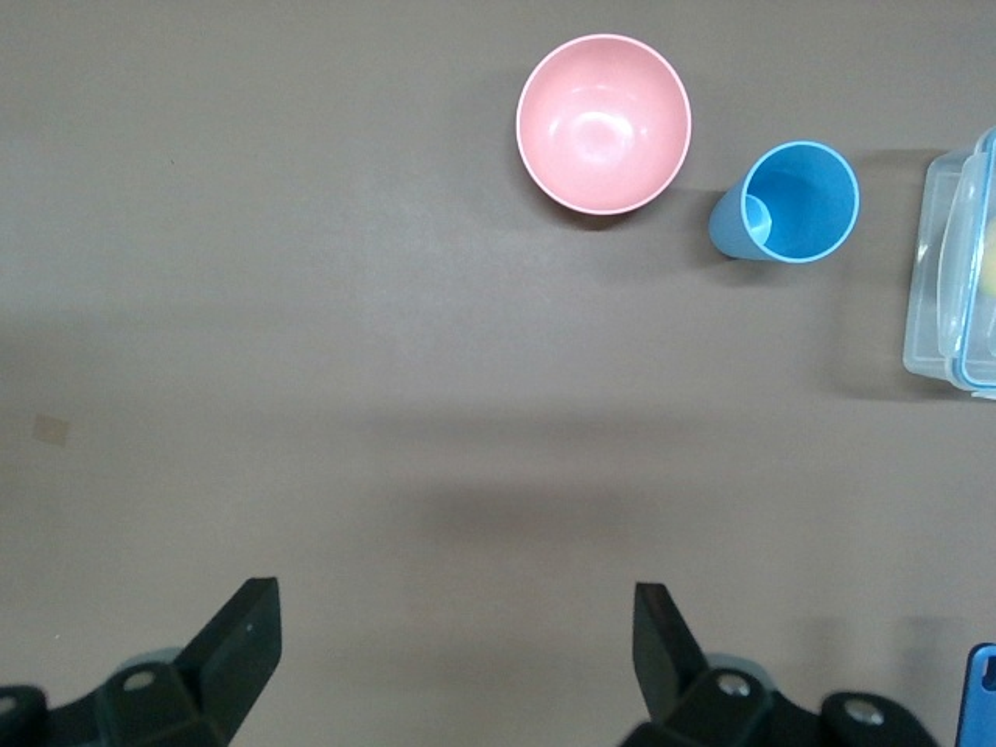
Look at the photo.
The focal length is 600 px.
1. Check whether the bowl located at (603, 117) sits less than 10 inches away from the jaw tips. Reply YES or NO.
NO
